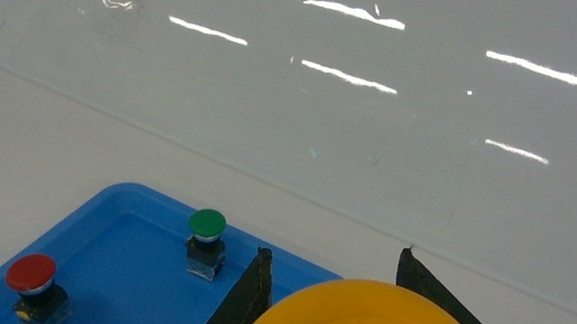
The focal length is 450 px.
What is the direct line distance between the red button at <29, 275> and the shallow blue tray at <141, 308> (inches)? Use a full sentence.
A string stretched from the red button at <29, 275> to the shallow blue tray at <141, 308> would measure 4.4 inches.
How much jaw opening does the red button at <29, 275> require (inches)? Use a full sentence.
The red button at <29, 275> is approximately 1.5 inches in width.
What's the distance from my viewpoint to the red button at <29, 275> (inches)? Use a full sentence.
The camera is separated from the red button at <29, 275> by 14.8 inches.
